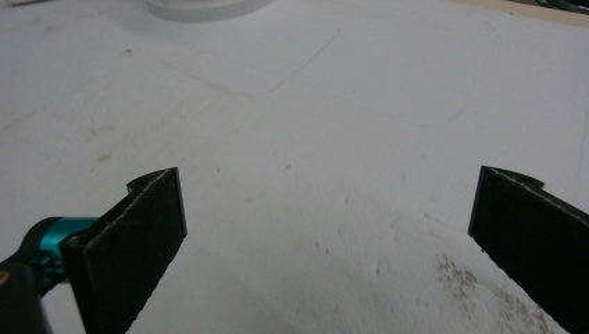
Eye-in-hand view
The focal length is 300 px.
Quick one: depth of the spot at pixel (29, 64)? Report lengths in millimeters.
290 millimeters
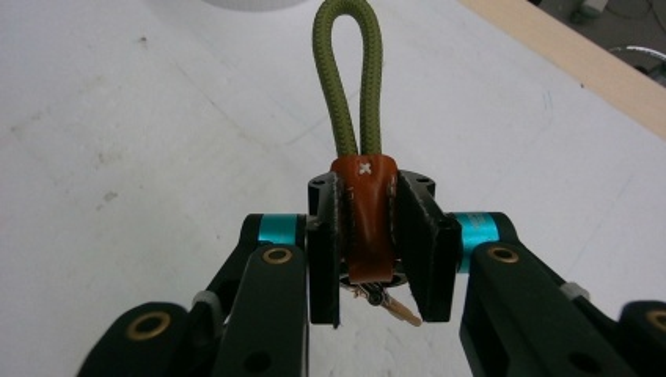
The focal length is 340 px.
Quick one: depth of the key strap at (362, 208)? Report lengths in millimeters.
92 millimeters
